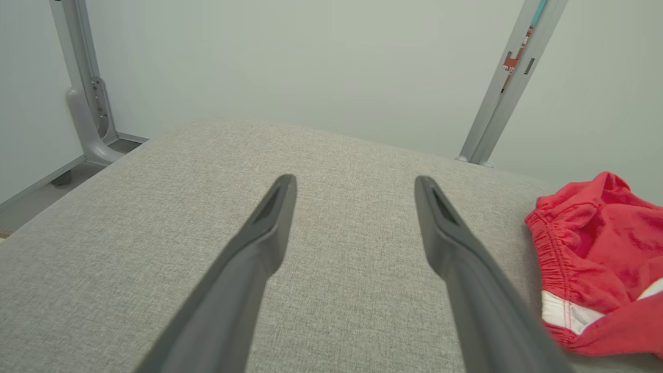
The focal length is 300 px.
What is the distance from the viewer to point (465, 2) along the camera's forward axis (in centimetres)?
55.9

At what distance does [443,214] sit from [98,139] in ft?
3.102

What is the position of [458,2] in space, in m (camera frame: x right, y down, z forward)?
(0.255, -0.370, 0.561)

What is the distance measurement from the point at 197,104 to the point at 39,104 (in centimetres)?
31.7

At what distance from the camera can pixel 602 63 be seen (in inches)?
22.39

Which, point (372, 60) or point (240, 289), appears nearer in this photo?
point (240, 289)

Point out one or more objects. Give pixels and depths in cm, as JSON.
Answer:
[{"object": "plain pale wall", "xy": [322, 39], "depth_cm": 65.1}]

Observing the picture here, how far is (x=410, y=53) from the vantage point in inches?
24.86

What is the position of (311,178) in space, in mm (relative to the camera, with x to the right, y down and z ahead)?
(-20, -9, 335)

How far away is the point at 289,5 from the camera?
62.6cm

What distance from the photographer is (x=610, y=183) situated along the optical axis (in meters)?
0.313

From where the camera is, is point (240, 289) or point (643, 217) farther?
point (643, 217)

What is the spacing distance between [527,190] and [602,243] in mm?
145

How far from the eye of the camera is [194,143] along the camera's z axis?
0.380 metres

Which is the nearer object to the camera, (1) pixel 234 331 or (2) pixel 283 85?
(1) pixel 234 331

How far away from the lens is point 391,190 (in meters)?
0.332

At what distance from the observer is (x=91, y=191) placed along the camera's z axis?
0.297 metres

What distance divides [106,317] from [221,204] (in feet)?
0.391
